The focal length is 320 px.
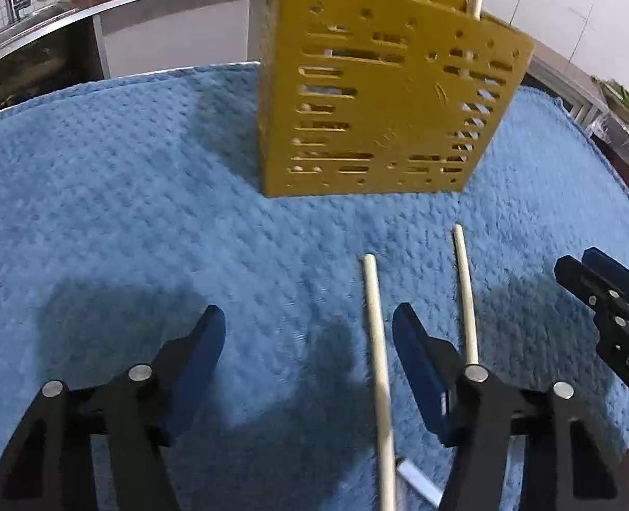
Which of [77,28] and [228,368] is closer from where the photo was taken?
[228,368]

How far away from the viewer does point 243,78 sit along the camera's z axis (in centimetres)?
27.0

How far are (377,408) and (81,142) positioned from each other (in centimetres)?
27.7

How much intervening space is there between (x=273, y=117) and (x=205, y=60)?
104.4cm

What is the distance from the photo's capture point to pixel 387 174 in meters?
0.20

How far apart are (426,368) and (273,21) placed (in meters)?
0.15

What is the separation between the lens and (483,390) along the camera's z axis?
0.07m

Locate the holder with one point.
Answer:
(376, 107)

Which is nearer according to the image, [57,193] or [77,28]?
[57,193]

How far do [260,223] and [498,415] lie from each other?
154mm

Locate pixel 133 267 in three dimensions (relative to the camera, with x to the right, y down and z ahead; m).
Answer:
(-0.097, 0.008, 0.153)

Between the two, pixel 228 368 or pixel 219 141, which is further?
pixel 219 141

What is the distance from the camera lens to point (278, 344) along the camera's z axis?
146 mm

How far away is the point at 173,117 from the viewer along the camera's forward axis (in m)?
0.23

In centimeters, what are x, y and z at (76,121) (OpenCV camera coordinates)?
(-21.5, -11.7, 21.2)

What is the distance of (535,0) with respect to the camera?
0.81 m

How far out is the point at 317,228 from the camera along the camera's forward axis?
0.611 ft

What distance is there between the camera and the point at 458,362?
8.3 centimetres
